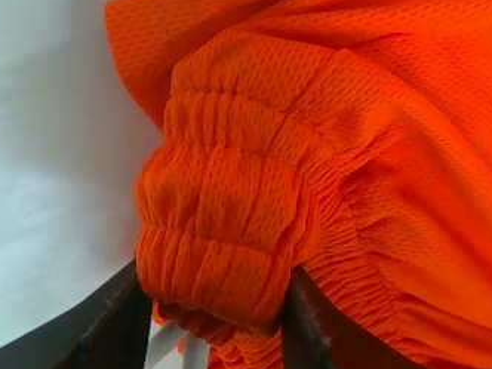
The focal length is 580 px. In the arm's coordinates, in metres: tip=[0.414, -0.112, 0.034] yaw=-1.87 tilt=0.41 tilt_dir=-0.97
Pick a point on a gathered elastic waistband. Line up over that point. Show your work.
Gathered elastic waistband: at (224, 242)
Spot straight below the gripper: (213, 266)
Error right in the picture ≈ 0.000 m
Error up in the picture ≈ 0.017 m
Picture right, in the arm's axes = (cos(yaw), sin(yaw)) = (cos(-1.87), sin(-1.87)) = (-0.295, -0.956)
Picture up, in the arm's axes = (-sin(yaw), cos(yaw)) = (0.956, -0.295)
Move = error right × picture right + error up × picture up = 0.000 × (-0.295, -0.956) + 0.017 × (0.956, -0.295) = (0.016, -0.005) m
New position = tip + move = (0.414, -0.112) + (0.016, -0.005) = (0.430, -0.117) m
Length of the move = √(0.016² + (-0.005)²) = 0.017 m
Lined up to begin with (within 0.02 m)? 0.017 < 0.02, so yes
